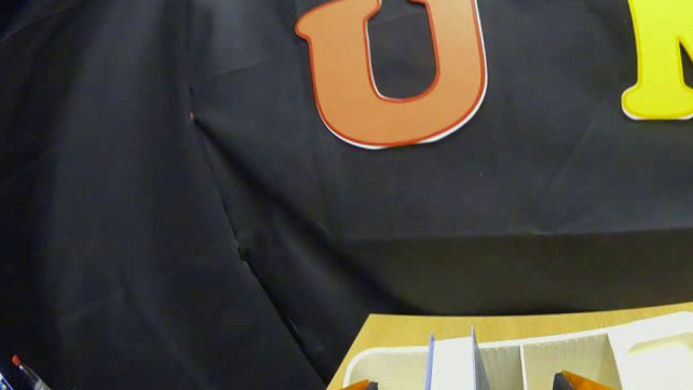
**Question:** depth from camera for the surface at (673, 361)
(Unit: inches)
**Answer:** 5.7 inches

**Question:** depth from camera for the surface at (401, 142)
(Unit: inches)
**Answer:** 18.6 inches

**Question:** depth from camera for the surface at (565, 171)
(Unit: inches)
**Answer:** 14.7 inches

